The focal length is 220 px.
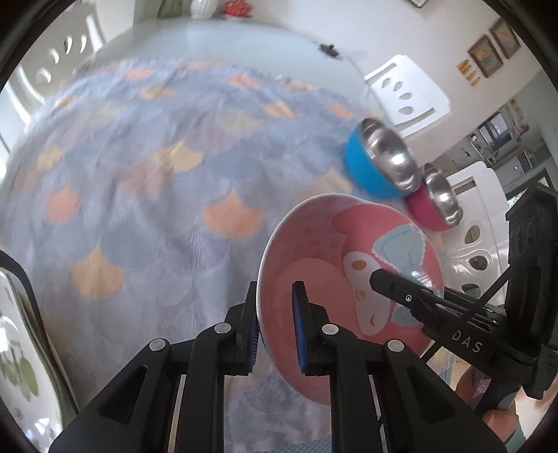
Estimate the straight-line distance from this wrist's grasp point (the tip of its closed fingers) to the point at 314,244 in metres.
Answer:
0.049

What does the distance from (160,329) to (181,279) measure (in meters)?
0.047

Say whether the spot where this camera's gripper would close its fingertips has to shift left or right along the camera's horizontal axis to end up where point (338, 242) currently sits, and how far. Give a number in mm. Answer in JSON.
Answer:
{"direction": "right", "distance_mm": 49}

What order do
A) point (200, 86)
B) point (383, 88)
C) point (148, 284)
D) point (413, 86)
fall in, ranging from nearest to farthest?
1. point (148, 284)
2. point (200, 86)
3. point (413, 86)
4. point (383, 88)

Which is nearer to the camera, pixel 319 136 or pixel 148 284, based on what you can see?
pixel 148 284

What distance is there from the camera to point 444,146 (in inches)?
16.29

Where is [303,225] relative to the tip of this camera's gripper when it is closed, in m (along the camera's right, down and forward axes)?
(0.018, -0.040, 0.006)

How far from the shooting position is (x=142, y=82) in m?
0.224

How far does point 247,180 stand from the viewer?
22.0cm

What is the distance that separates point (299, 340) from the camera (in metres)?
0.076

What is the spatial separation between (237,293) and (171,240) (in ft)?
0.245

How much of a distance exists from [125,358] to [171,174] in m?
0.178

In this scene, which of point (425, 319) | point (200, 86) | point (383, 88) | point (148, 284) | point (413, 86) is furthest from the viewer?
point (383, 88)

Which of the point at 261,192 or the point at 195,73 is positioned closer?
the point at 261,192

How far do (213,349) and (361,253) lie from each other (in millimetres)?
143

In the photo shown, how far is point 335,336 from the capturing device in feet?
0.232

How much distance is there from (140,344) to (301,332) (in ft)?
0.466

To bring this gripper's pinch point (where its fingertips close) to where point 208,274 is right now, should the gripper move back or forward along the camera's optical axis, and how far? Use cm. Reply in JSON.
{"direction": "forward", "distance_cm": 4.3}

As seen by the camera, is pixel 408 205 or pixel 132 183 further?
pixel 408 205

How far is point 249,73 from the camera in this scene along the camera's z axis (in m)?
0.309

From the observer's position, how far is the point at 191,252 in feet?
0.574

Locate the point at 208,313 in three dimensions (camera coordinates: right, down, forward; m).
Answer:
(-0.057, 0.067, 0.162)

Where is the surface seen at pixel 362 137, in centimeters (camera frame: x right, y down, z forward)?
(10.2, -11.4, 22.5)

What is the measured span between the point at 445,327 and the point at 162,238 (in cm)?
21.4

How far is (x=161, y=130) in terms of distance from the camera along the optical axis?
206 millimetres

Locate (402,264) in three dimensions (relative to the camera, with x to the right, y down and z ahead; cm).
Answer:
(10.1, 2.5, 15.0)

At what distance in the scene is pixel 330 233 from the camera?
0.519ft
